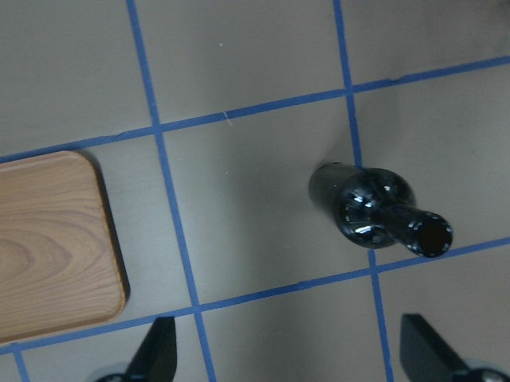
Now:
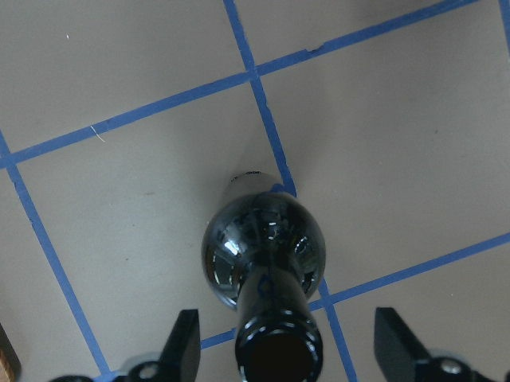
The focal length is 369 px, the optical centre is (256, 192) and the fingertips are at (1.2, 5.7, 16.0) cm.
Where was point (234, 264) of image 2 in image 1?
[365, 209]
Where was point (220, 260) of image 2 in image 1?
[351, 209]
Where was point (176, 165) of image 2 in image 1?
[281, 150]
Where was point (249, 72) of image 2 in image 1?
[346, 89]
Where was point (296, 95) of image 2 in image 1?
[377, 111]
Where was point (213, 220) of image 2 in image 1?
[341, 187]
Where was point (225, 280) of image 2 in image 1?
[352, 219]
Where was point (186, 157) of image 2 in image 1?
[289, 145]
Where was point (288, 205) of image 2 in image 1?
[394, 175]
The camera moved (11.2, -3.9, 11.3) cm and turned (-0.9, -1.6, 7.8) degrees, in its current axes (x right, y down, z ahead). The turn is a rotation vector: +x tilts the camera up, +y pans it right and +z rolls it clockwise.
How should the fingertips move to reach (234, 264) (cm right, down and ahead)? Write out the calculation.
Same point in image 1: (365, 209)
Lens distortion: small
Without the rotation = (365, 209) rotated by (0.9, 1.6, -7.8) degrees = (377, 188)
Disparity in x = 377 - 234 = 143 px
Pixels from centre = 377 - 256 = 121 px
Depth = (focal length * move right - pixels from centre * move ahead) / disparity = (369 * 11.2 - 121 * 11.3) / 143 = (4132.8 - 1367.3) / 143 = 2765.5 / 143 = 19.3 cm
Right of the camera = (x - centre x) * depth / focal length = (234 - 256) * 19.3 / 369 = -1.2 cm
Down from the camera = (y - centre y) * depth / focal length = (264 - 192) * 19.3 / 369 = 3.8 cm
Offset = (right, down, depth) - fingertips = (-1.2, 3.8, 19.3) - (1.2, 5.7, 16.0) = (-2.4, -1.9, 3.3) cm
If I closed now, would that point be between the fingertips? no
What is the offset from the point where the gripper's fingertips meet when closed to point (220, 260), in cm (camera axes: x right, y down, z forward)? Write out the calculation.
Same point in image 1: (351, 209)
Lens distortion: small
Without the rotation = (351, 209) rotated by (0.9, 1.6, -7.8) degrees = (363, 189)
Disparity in x = 363 - 220 = 143 px
Pixels from centre = 363 - 256 = 107 px
Depth = (focal length * move right - pixels from centre * move ahead) / disparity = (369 * 11.2 - 107 * 11.3) / 143 = (4132.8 - 1209.1) / 143 = 2923.7 / 143 = 20.4 cm
Right of the camera = (x - centre x) * depth / focal length = (220 - 256) * 20.4 / 369 = -2.0 cm
Down from the camera = (y - centre y) * depth / focal length = (260 - 192) * 20.4 / 369 = 3.8 cm
Offset = (right, down, depth) - fingertips = (-2.0, 3.8, 20.4) - (1.2, 5.7, 16.0) = (-3.2, -1.9, 4.4) cm
If I closed now, would that point be between the fingertips? no
